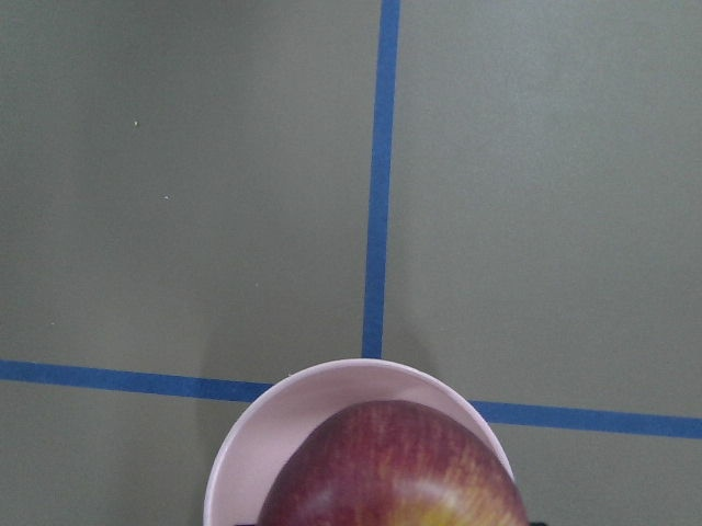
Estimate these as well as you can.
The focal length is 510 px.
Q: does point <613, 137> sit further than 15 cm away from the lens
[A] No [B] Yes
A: B
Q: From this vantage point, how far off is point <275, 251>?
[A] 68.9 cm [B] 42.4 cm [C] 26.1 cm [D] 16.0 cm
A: C
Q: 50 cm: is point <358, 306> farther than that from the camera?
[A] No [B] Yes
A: A
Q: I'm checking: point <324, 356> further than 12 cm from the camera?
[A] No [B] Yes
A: B
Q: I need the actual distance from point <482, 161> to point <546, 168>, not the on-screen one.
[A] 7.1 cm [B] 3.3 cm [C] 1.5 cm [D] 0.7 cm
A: B
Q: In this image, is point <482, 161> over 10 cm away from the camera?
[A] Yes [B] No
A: A
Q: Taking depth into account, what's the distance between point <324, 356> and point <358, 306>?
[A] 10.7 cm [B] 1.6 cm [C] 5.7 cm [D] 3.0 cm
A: D
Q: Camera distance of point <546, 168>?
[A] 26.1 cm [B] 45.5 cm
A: A
